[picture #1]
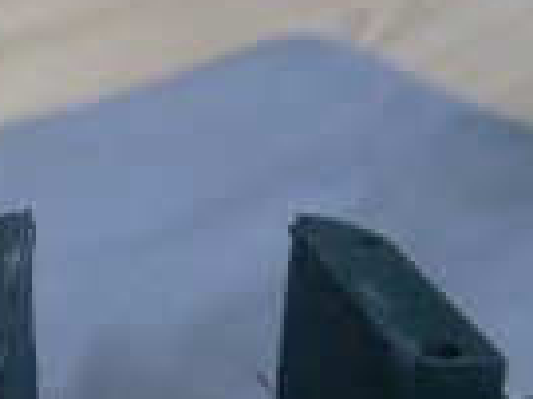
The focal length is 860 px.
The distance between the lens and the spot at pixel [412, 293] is 3.5 inches.
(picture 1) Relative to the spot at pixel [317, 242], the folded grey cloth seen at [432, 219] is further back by 6.7 inches.
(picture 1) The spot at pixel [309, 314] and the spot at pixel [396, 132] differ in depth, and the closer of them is the spot at pixel [309, 314].
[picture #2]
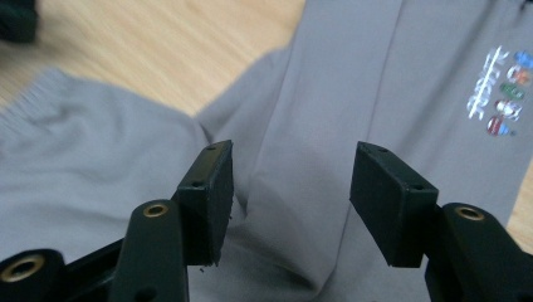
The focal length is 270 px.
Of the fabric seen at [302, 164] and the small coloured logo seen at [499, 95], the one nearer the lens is the fabric.
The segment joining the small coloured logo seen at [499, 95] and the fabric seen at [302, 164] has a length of 7.3 inches.
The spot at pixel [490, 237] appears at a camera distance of 2.3 inches.
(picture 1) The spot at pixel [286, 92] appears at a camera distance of 12.0 inches.
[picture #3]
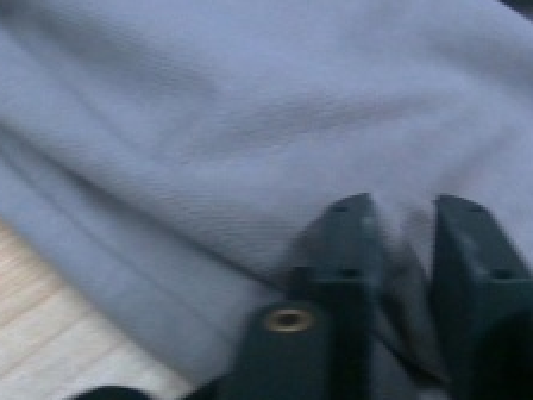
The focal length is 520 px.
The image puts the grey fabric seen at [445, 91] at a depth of 4.7 inches.
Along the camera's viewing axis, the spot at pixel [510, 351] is 2.8 inches out.
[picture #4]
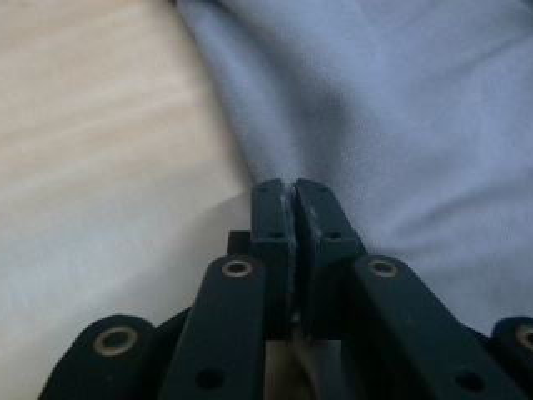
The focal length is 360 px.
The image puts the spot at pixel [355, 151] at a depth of 4.5 inches.
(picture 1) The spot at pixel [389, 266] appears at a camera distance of 3.8 inches.
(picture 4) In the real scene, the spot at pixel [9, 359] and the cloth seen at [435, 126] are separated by 5.9 inches, point to point.
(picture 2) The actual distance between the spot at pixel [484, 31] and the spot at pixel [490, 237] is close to 12.0 inches.
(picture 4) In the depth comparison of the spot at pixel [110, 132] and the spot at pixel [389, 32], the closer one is the spot at pixel [110, 132].
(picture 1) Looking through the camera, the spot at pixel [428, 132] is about 12.2 inches away.
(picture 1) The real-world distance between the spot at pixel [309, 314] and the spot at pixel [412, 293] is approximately 0.6 inches.
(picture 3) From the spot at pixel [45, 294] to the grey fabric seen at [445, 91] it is 3.8 inches.
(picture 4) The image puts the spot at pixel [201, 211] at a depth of 4.5 inches.
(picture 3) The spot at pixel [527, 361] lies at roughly 2.6 inches from the camera.
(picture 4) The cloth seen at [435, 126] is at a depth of 5.1 inches.
